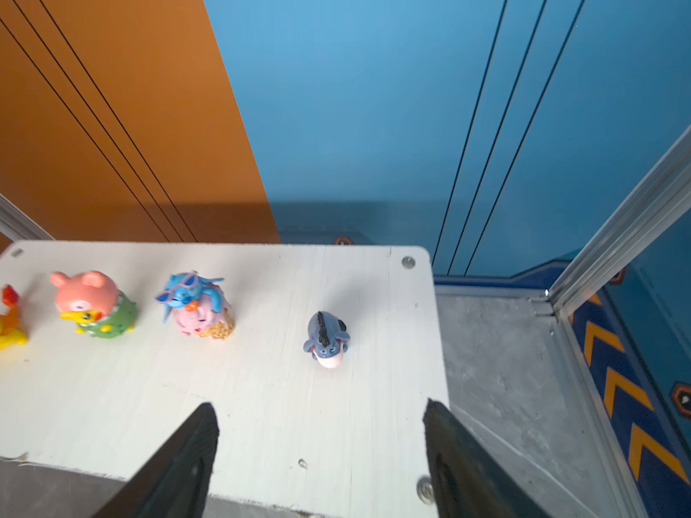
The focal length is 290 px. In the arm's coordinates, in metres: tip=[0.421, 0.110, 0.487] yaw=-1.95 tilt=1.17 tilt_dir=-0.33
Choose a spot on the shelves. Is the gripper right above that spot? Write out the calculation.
Shelves: pixel (94, 404)
Where the gripper would land: (344, 467)
Gap right in the image ≈ -0.199 m
Gap up in the image ≈ 0.040 m
Image right, in the arm's axes = (cos(yaw), sin(yaw)) = (cos(-1.95), sin(-1.95)) = (-0.370, -0.929)
Image up, in the arm's axes = (-sin(yaw), cos(yaw)) = (0.929, -0.370)
Move = gap right × image right + gap up × image up = -0.199 × (-0.370, -0.929) + 0.040 × (0.929, -0.370) = (0.111, 0.170) m
New position = tip + move = (0.421, 0.110) + (0.111, 0.170) = (0.532, 0.280) m
Distance to move = √(0.111² + 0.170²) = 0.203 m
Lined up (within 0.02 m)? 0.203 ≥ 0.02, so no
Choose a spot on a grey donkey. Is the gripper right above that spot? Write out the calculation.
Grey donkey: pixel (327, 338)
Where the gripper would land: (344, 467)
Gap right in the image ≈ -0.006 m
Gap up in the image ≈ 0.064 m
Image right, in the arm's axes = (cos(yaw), sin(yaw)) = (cos(-1.95), sin(-1.95)) = (-0.370, -0.929)
Image up, in the arm's axes = (-sin(yaw), cos(yaw)) = (0.929, -0.370)
Move = gap right × image right + gap up × image up = -0.006 × (-0.370, -0.929) + 0.064 × (0.929, -0.370) = (0.062, -0.018) m
New position = tip + move = (0.421, 0.110) + (0.062, -0.018) = (0.483, 0.092) m
Distance to move = √(0.062² + (-0.018)²) = 0.065 m
Lined up (within 0.02 m)? 0.065 ≥ 0.02, so no
